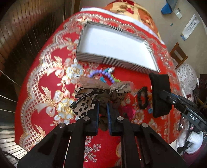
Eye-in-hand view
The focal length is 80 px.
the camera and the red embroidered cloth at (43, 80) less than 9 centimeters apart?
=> no
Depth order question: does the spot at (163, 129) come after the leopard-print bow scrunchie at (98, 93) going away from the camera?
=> yes
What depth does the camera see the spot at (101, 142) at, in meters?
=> Approximately 0.158 meters.
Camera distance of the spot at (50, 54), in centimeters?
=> That's 20.5 centimeters.
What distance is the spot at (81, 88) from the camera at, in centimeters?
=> Roughly 12.4 centimeters.
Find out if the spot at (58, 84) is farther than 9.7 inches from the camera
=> no
